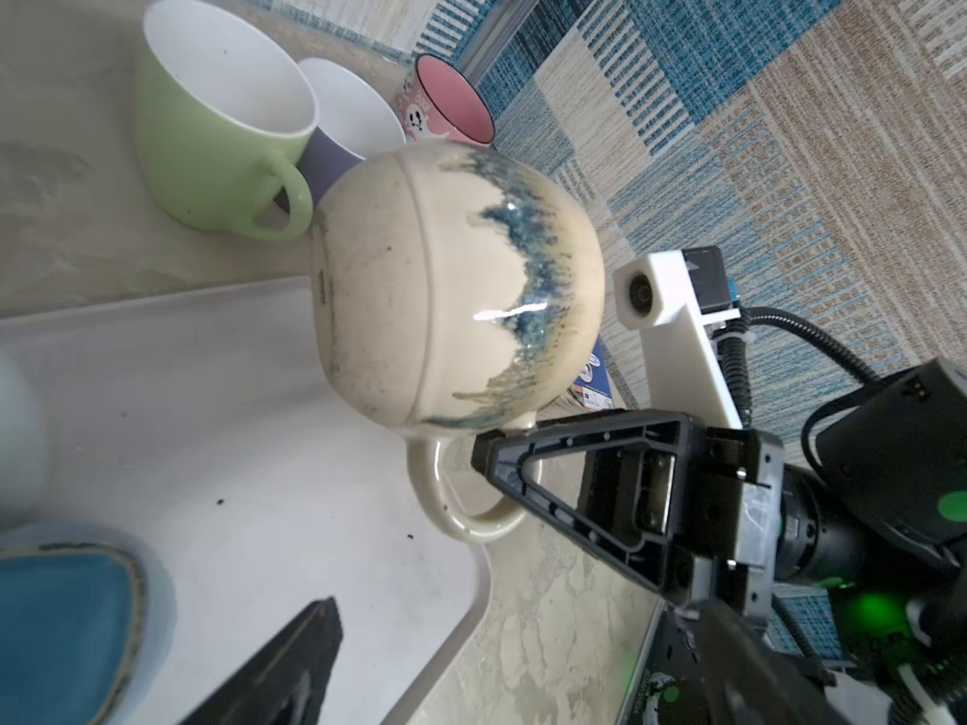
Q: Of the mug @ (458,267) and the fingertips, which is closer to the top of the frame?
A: the mug @ (458,267)
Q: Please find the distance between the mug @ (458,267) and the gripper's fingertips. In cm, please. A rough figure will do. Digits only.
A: 7
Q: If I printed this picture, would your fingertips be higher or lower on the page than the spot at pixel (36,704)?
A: higher
